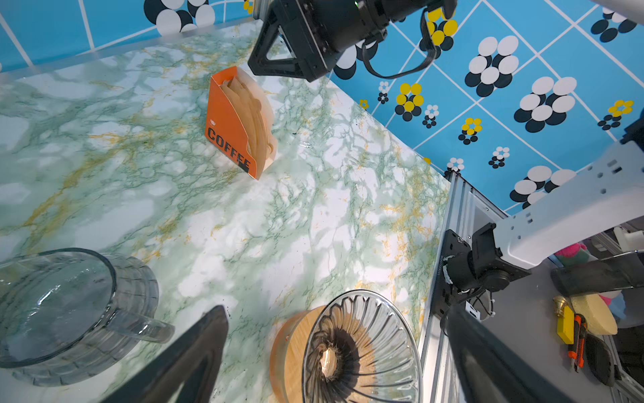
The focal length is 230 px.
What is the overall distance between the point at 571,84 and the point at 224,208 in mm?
708

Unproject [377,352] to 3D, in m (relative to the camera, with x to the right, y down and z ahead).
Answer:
(0.043, 0.161, 0.233)

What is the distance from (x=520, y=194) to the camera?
25.11 inches

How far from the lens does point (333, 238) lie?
1.338 ft

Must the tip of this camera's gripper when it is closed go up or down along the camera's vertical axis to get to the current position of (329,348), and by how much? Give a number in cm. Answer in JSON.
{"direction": "down", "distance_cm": 11.1}

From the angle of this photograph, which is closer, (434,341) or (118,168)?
(118,168)

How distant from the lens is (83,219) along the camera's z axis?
27.4 cm

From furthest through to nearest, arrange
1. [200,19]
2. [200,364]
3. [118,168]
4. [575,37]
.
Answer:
[200,19]
[575,37]
[118,168]
[200,364]

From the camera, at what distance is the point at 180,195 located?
1.093 ft

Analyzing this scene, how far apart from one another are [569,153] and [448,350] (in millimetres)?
511

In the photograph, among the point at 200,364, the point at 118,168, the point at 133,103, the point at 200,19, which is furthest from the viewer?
the point at 200,19

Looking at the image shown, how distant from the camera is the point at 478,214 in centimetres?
63.3

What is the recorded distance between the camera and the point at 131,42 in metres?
0.446

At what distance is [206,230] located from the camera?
0.326 meters

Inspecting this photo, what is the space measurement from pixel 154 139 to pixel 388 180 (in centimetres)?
46.0

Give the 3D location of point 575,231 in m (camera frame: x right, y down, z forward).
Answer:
(0.290, 0.052, 0.273)

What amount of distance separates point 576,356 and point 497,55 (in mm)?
653

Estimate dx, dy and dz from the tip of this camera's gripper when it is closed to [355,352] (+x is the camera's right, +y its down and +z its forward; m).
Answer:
(0.022, 0.116, 0.149)

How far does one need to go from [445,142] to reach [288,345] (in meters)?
0.623

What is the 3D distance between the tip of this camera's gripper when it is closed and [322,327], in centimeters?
15.9

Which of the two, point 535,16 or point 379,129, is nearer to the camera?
point 535,16

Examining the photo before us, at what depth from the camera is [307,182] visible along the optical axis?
44.3cm

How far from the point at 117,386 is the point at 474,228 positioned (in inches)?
27.44

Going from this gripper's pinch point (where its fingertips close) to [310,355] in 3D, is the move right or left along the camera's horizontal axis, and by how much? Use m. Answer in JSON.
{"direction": "left", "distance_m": 0.020}

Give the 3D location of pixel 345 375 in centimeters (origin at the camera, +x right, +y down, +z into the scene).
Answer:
(1.0, 18.3, 23.3)

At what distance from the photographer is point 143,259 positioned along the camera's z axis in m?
0.281

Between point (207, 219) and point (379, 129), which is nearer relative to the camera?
point (207, 219)
